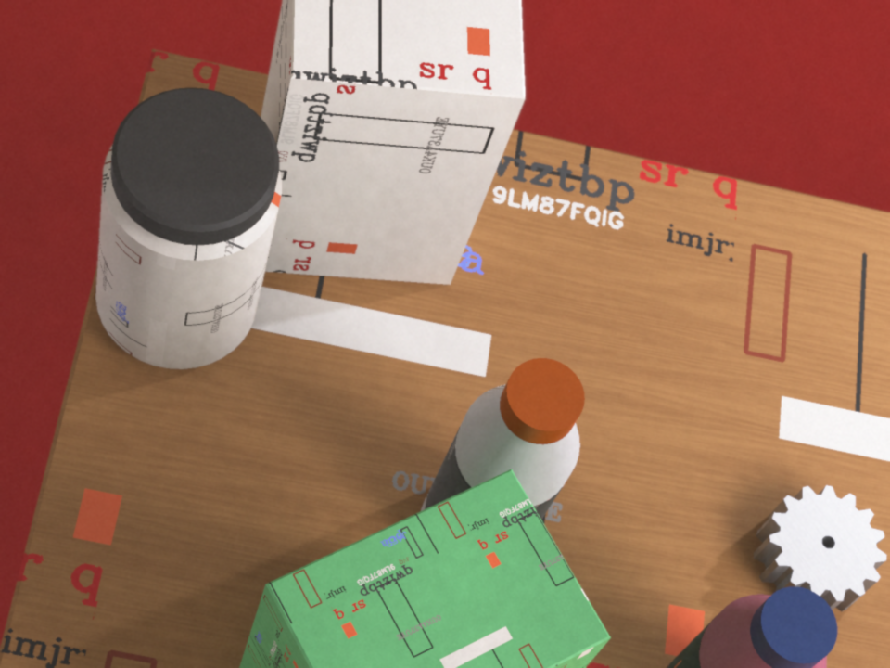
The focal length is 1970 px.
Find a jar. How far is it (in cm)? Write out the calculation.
Location: (185, 226)
Edges: (100, 223), (273, 233)
Size in the image = √((273 − 100)² + (233 − 223)²) = 173 px
Actual size ≈ 7.0 cm
Depth = focal length × actual size ÷ size in the image = 1970 × 7.0 ÷ 173 = 79.7 cm
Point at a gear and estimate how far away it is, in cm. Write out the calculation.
Location: (820, 546)
Edges: (762, 525), (881, 564)
Size in the image = √((881 − 762)² + (564 − 525)²) = 125 px
Actual size ≈ 5.4 cm
Depth = focal length × actual size ÷ size in the image = 1970 × 5.4 ÷ 125 = 85.1 cm
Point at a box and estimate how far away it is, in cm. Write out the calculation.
Location: (388, 131)
Edges: (276, 142), (506, 142)
Size in the image = 506 − 276 = 230 px
Actual size ≈ 9.3 cm
Depth = focal length × actual size ÷ size in the image = 1970 × 9.3 ÷ 230 = 79.7 cm
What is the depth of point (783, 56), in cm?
187.3
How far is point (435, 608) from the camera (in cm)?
66.9
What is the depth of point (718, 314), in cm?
93.1
